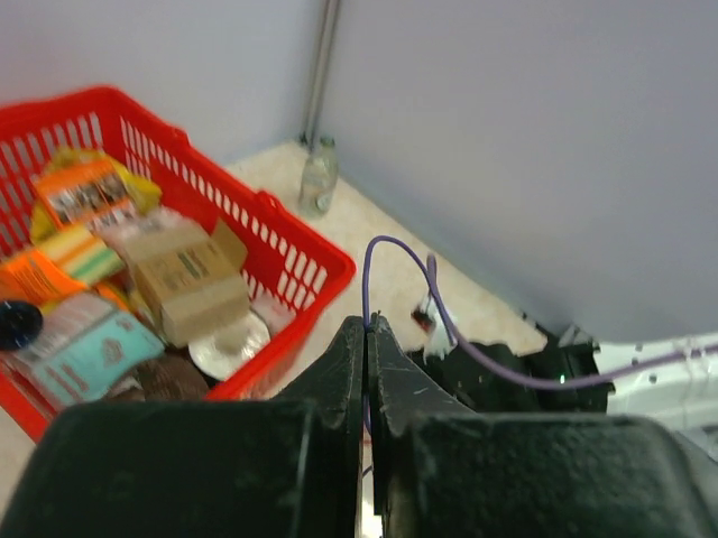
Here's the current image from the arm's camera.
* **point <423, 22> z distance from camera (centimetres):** 75.3
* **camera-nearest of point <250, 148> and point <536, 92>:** point <536, 92>
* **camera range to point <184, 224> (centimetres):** 61.0
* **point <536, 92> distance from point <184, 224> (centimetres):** 57.4
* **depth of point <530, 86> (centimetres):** 69.2
